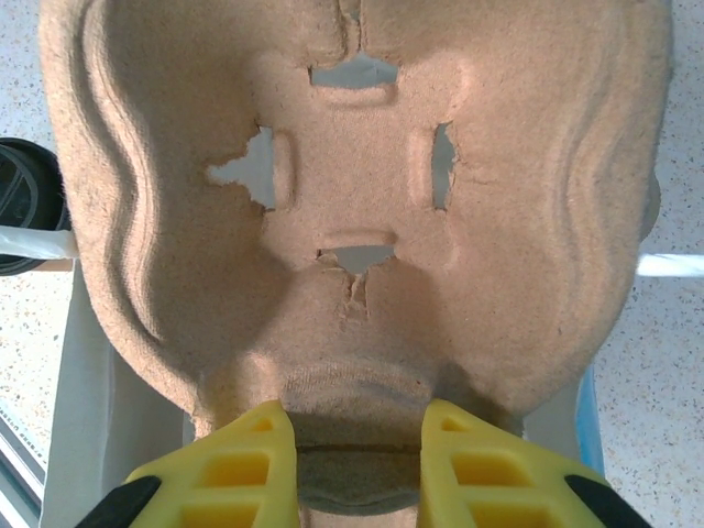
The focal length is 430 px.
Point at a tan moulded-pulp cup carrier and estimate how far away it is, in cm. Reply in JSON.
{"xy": [352, 165], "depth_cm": 10.8}
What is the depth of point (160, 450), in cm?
15.7
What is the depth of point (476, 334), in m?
0.094
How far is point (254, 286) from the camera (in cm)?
10.3
